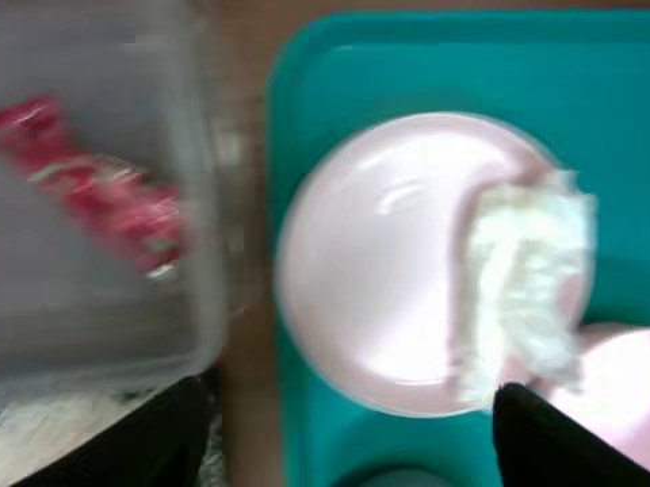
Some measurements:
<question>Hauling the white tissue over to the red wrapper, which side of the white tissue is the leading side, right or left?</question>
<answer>left</answer>
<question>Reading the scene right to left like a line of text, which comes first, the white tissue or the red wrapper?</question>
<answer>the white tissue</answer>
